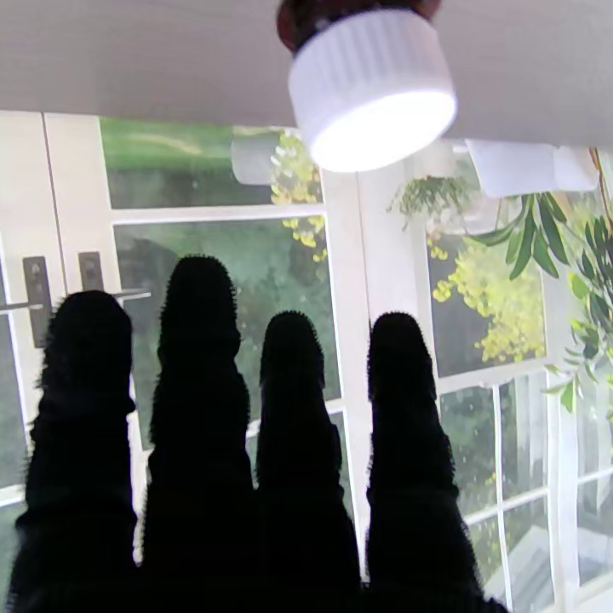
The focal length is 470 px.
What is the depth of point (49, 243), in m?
0.372
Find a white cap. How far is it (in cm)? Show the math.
Pixel: (368, 88)
Opposite edges: (295, 115), (447, 64)
Size in pixels = √((447 − 295)² + (115 − 64)²) = 160 px
Real size ≈ 2.9 cm
Depth = focal length × real size ÷ size in pixels = 470 × 2.9 ÷ 160 = 8.5 cm
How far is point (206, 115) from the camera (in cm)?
41.0
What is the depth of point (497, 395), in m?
0.594
